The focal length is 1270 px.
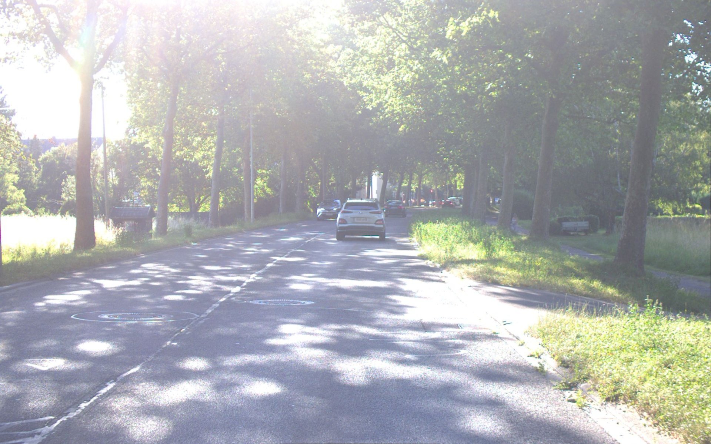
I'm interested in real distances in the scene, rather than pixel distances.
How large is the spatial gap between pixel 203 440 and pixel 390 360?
4327 millimetres

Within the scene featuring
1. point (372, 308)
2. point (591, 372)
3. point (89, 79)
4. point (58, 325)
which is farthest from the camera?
point (89, 79)

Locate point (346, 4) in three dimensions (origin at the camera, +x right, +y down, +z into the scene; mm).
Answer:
(-234, -6816, 40804)

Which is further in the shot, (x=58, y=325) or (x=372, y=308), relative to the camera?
(x=372, y=308)

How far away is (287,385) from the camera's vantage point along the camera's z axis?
1045 cm

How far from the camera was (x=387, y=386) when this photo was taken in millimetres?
10462

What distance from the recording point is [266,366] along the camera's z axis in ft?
38.3

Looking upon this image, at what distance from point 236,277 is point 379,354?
40.3 feet

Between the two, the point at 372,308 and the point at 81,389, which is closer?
the point at 81,389

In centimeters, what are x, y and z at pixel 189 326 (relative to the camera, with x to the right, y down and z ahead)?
(-197, 131, 1522)

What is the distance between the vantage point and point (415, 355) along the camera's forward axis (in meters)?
12.6

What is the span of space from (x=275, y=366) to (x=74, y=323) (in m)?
4.57

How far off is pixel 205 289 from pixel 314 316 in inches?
214

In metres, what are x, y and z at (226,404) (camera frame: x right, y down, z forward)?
(-0.95, 1.40, 9.52)

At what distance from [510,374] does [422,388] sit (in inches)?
47.4

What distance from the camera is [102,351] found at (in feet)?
41.5

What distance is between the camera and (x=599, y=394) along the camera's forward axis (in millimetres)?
9868

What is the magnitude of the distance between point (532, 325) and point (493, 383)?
4.74 metres

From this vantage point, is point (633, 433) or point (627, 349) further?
point (627, 349)

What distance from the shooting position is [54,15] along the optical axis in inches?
1450

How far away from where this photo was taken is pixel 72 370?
36.7 feet

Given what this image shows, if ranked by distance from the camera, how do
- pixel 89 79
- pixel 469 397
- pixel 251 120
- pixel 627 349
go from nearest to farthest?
pixel 469 397 → pixel 627 349 → pixel 89 79 → pixel 251 120

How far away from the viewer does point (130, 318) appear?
1625cm
